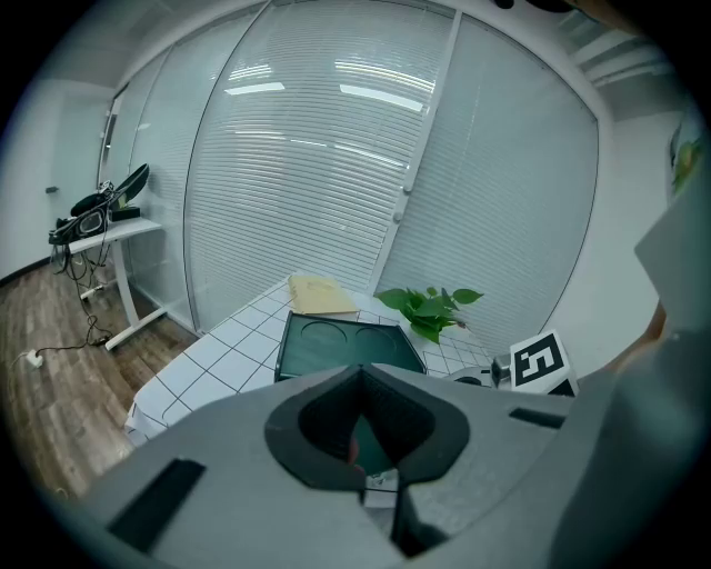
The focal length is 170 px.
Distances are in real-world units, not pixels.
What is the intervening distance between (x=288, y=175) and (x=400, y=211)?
0.468 meters

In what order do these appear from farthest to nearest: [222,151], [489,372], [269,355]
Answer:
1. [222,151]
2. [269,355]
3. [489,372]

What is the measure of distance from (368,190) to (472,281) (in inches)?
22.58

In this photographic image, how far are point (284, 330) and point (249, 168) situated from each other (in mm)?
746

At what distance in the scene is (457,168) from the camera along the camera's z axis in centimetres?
50.3

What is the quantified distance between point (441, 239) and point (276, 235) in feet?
2.248

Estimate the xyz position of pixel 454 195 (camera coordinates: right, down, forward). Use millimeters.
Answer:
(370, -336, 540)

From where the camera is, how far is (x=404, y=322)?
21.55 inches

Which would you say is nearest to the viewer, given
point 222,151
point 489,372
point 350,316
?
point 489,372

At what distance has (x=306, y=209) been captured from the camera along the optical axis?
2.043ft

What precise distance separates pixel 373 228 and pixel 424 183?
0.841 ft

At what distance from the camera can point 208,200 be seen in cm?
63.0

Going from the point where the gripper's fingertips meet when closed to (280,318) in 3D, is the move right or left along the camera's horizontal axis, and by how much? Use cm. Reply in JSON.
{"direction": "left", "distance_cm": 20.1}

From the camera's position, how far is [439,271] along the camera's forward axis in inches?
25.50

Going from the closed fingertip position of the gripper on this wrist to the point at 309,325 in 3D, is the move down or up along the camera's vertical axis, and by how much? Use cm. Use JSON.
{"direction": "down", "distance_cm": 2.5}

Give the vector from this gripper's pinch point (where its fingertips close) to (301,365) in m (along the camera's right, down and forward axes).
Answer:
(-0.088, 0.065, 0.112)

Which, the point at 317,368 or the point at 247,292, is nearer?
the point at 317,368

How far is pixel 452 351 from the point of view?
0.469 m

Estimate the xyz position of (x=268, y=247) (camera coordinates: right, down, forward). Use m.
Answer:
(-0.398, -0.164, 0.694)

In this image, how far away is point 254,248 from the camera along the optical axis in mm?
701

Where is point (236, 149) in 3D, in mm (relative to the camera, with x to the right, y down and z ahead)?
(-547, -609, 538)

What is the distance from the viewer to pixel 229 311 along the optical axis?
0.862 m

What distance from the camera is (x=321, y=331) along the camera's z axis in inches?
11.91

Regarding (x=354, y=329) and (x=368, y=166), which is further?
(x=368, y=166)

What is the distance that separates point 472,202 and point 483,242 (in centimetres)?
16.9

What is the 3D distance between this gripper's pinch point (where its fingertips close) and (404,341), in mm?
256

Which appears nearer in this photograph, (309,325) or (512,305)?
(309,325)
